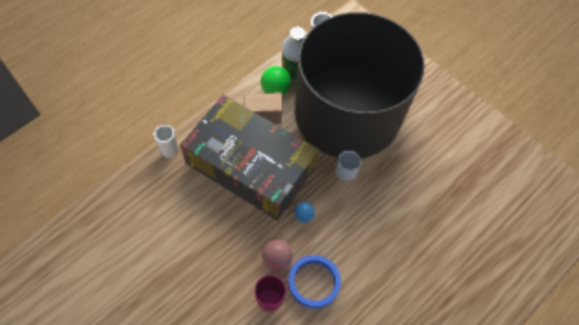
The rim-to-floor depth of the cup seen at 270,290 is 3.0 inches.
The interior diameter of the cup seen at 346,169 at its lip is 1.6 inches.
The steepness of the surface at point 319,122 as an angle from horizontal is 90°.
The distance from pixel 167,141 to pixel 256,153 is 7.0 inches.
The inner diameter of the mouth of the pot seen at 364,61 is 9.0 inches.
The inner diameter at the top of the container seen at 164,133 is 1.4 inches.
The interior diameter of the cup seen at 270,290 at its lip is 2.0 inches.
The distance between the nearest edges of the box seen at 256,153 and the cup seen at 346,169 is 1.6 inches.
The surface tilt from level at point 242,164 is 0°.
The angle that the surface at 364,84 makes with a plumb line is 90°.
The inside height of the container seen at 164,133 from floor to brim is 2.4 inches.
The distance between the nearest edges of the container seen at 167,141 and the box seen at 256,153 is 1.0 inches.
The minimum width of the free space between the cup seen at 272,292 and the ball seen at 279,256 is 1.0 inches.
